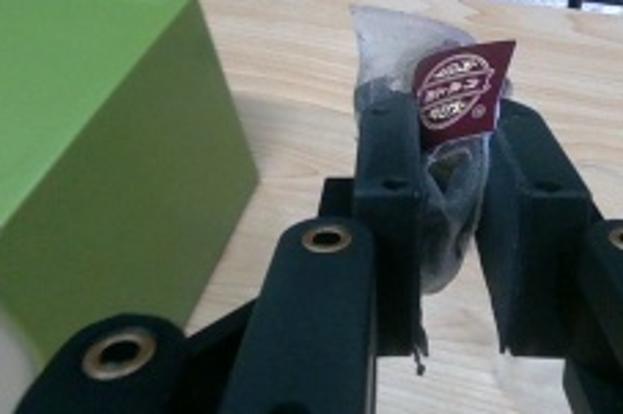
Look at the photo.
1. Give your best guess for how wide the dark red printed label at (456, 86) is.
1.4 centimeters
2. What's the depth of the dark red printed label at (456, 86) in this frame?
9.7 centimeters
